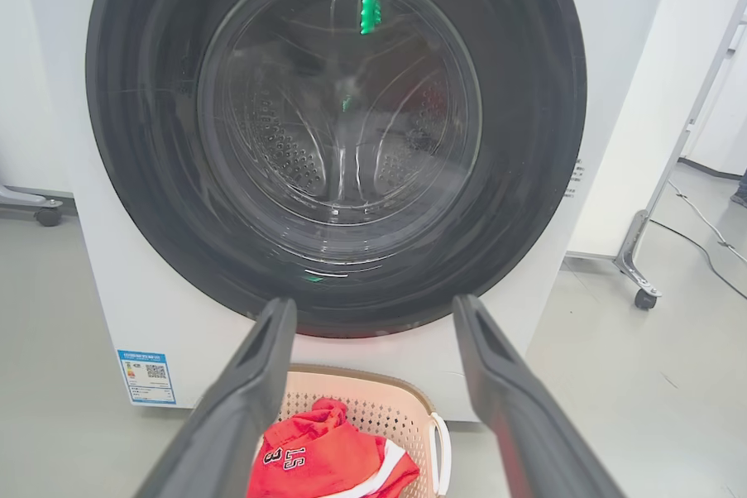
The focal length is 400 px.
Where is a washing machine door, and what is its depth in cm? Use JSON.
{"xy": [151, 154], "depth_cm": 41.6}
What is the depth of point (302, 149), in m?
0.474
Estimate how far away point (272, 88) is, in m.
0.443
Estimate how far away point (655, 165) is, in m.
1.057
